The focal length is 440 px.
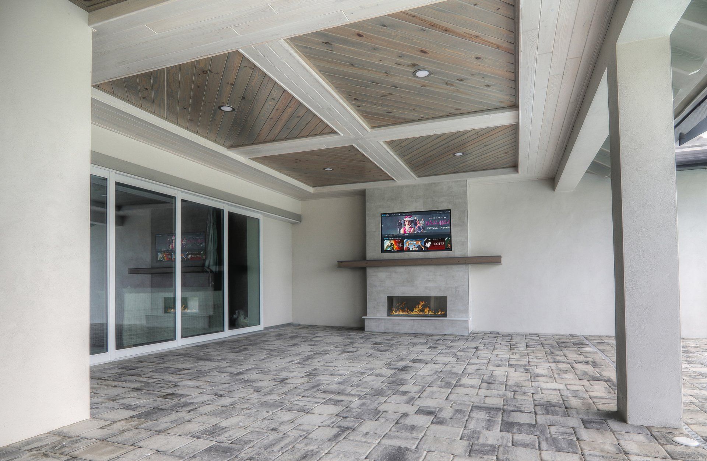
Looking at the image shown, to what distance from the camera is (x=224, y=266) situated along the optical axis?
7.86 meters

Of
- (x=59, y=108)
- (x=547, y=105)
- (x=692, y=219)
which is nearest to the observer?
(x=59, y=108)

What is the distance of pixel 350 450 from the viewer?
2.74 metres

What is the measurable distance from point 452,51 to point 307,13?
141 centimetres

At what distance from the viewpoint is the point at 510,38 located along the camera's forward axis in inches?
143

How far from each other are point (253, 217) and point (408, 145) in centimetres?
375

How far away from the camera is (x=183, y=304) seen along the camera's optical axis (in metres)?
6.86

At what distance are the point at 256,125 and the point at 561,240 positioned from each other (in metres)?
6.03

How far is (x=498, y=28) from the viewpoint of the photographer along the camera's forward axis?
3.50 meters

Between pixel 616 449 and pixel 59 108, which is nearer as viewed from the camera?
pixel 616 449

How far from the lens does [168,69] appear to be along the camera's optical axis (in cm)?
412

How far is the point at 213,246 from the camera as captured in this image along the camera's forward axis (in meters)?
7.63

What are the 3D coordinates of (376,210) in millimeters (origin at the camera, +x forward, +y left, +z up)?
(9250, -487, 418)

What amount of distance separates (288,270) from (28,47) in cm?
757

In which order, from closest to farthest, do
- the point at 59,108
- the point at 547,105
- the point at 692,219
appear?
the point at 59,108 → the point at 547,105 → the point at 692,219

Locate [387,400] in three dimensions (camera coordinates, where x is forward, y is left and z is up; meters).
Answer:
(3.84, -0.30, -1.47)

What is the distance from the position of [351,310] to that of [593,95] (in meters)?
6.76

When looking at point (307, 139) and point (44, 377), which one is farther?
point (307, 139)

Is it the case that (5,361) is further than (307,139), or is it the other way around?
(307,139)

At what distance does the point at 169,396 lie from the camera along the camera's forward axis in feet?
13.1

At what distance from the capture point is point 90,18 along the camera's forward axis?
3342 millimetres

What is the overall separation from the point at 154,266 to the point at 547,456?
5.40 meters

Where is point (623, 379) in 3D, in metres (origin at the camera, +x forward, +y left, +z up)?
(3.22, -1.96, -1.08)
